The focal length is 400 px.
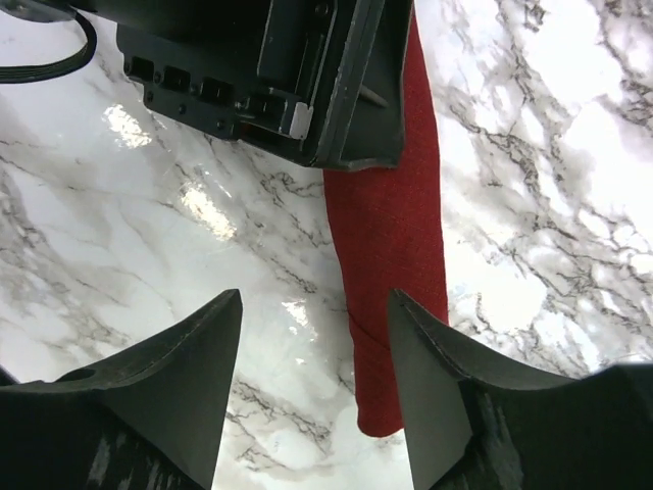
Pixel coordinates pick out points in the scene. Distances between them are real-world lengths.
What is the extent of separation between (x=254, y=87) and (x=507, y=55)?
6.52 inches

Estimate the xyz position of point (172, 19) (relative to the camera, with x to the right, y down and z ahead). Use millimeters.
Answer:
(-38, -55, 96)

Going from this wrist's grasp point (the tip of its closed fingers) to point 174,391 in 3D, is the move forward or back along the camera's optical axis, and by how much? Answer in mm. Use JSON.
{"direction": "back", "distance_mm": 64}

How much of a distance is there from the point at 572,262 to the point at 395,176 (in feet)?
0.422

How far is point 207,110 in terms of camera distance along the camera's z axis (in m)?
0.115

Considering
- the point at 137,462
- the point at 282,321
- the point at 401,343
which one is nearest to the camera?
the point at 137,462

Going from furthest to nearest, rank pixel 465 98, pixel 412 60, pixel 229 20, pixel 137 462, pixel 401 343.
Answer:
pixel 465 98, pixel 412 60, pixel 401 343, pixel 229 20, pixel 137 462

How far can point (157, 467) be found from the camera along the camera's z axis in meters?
0.076

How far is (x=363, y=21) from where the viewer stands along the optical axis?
10.0 centimetres

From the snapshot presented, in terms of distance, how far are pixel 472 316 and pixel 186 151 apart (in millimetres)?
187

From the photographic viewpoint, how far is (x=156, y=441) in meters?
0.076

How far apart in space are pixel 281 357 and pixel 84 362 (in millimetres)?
118

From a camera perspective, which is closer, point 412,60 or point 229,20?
point 229,20

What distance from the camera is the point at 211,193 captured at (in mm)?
218

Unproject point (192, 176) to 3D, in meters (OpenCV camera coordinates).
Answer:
(-0.074, -0.038, 0.216)

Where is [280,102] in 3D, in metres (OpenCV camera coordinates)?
(-0.012, -0.036, 0.100)

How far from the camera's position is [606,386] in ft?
0.120

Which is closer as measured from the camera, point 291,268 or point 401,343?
point 401,343

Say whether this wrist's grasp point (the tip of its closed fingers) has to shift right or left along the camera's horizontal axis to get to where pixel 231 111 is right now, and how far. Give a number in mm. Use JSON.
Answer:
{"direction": "left", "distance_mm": 20}

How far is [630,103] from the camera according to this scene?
0.212 m

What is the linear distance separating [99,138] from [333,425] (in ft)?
0.700

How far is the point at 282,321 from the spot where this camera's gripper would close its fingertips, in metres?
0.091

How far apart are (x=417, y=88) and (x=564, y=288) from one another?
0.146 meters

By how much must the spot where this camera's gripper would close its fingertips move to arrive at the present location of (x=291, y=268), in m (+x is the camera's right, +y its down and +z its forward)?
(-0.015, -0.007, 0.079)

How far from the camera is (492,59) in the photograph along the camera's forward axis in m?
0.206

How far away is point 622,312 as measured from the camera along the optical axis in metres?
0.236

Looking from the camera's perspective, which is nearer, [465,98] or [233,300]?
[233,300]
